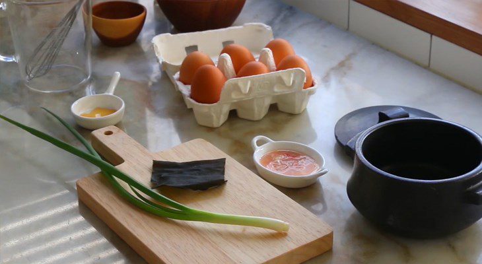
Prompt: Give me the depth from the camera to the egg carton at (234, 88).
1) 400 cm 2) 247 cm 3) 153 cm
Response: 3) 153 cm

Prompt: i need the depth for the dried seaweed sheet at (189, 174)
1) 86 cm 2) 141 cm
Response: 2) 141 cm

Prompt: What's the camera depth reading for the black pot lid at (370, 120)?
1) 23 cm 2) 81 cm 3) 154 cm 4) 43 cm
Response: 3) 154 cm

